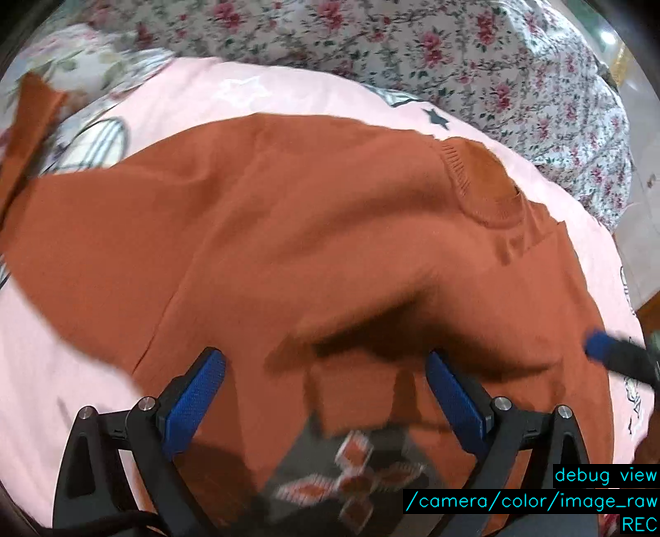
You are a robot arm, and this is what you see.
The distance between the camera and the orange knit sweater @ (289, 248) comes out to 0.14 m.
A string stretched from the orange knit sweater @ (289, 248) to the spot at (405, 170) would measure 0.10 m.
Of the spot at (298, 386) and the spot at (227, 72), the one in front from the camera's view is the spot at (298, 386).
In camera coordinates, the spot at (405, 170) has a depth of 0.16 m.
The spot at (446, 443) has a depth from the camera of 0.11 m.
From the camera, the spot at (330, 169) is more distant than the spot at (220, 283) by 0.04 m.
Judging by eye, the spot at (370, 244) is 0.14 m from the camera.
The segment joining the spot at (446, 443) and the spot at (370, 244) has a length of 0.12 m.
